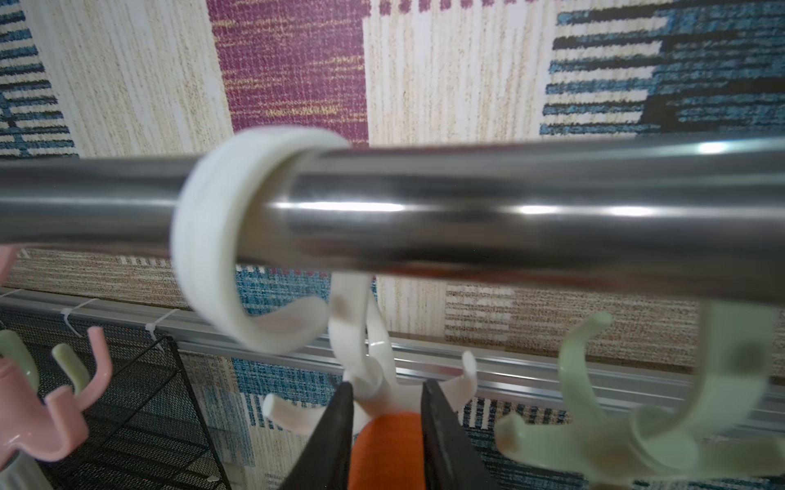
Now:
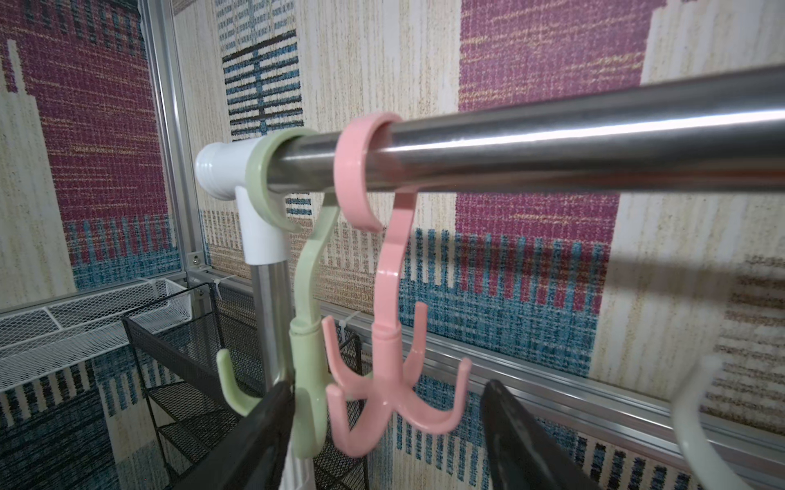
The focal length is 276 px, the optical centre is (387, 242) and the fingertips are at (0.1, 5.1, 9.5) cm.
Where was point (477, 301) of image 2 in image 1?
[287, 282]
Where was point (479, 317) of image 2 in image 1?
[293, 296]
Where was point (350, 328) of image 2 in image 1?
[161, 330]
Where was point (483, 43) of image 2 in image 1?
[232, 27]
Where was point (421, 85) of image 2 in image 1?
[183, 67]
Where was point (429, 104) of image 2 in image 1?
[197, 89]
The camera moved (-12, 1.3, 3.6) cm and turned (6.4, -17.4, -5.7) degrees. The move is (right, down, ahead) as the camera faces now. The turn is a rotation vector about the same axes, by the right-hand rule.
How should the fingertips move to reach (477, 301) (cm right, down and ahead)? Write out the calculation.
In image 1: (287, 282)
Lens distortion: small
Without the rotation = (287, 282) rotated by (-6.4, 17.4, 5.7) degrees = (369, 305)
Disparity in x = 369 - 477 = -108 px
Pixels from centre = 369 - 387 = -18 px
Depth = (focal length × move right - pixels from centre × move ahead) / disparity = (276 × (-12) - (-18) × 3.6) / (-108) = (-3312 - (-64.8)) / (-108) = -3247.2 / (-108) = 30.1 cm
Right of the camera ≈ 9.8 cm
Down from the camera ≈ 6.0 cm
From the fingertips = (right, down, depth) - fingertips = (9.8, 6.0, 30.1) - (0.1, 5.1, 9.5) = (9.7, 0.9, 20.6) cm
Between the fingers? no
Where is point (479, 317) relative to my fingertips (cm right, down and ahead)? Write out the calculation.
In image 1: (293, 296)
Lens distortion: small
Without the rotation = (293, 296) rotated by (-6.4, 17.4, 5.7) degrees = (373, 320)
Disparity in x = 373 - 479 = -106 px
Pixels from centre = 373 - 387 = -14 px
Depth = (focal length × move right - pixels from centre × move ahead) / disparity = (276 × (-12) - (-14) × 3.6) / (-106) = (-3312 - (-50.4)) / (-106) = -3261.6 / (-106) = 30.8 cm
Right of the camera ≈ 10.3 cm
Down from the camera ≈ 7.9 cm
From the fingertips = (right, down, depth) - fingertips = (10.3, 7.9, 30.8) - (0.1, 5.1, 9.5) = (10.2, 2.8, 21.3) cm
Between the fingers? no
